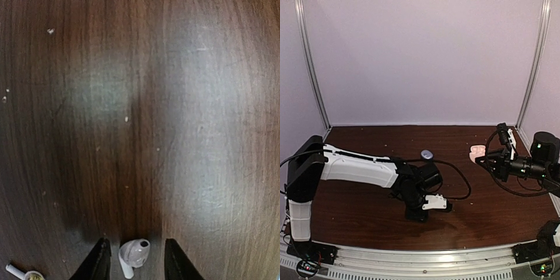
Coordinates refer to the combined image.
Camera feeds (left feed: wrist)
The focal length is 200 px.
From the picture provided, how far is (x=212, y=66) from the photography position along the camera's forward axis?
0.088 m

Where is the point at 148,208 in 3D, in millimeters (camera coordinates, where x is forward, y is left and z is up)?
(98, -5, -36)

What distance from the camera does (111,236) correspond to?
101 mm

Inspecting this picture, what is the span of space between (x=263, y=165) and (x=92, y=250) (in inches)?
3.92

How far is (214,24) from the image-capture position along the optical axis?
8.4 cm

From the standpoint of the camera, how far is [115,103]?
90 mm

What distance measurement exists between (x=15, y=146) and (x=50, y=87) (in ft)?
0.125

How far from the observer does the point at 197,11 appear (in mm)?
83

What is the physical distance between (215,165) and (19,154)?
0.344 feet

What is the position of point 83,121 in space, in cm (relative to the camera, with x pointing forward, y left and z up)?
(9.1, 2.7, 0.9)

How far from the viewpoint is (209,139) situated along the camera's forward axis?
9.3 cm

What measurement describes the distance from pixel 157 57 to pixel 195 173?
60 millimetres

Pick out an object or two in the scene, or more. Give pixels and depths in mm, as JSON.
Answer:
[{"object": "worktop", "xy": [188, 117], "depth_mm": 92}, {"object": "white earbud", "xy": [134, 254], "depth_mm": 92}]

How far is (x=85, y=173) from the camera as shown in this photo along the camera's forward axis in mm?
95

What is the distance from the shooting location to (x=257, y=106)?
3.59 inches
